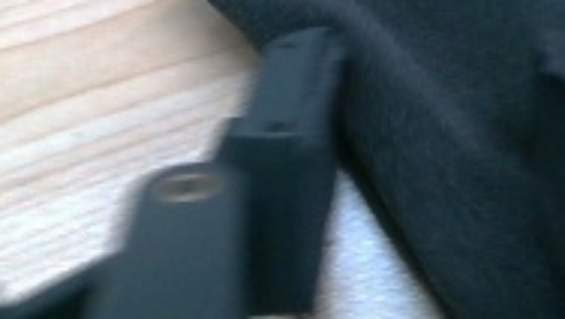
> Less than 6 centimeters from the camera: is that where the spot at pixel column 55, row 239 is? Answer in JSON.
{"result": false}
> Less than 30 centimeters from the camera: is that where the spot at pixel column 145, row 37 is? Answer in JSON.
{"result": true}
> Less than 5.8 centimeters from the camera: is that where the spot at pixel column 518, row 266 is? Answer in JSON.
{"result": false}
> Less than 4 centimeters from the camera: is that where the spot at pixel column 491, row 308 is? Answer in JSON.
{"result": false}
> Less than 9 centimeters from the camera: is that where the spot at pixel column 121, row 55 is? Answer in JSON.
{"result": false}
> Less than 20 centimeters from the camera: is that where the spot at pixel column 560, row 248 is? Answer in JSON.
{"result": true}
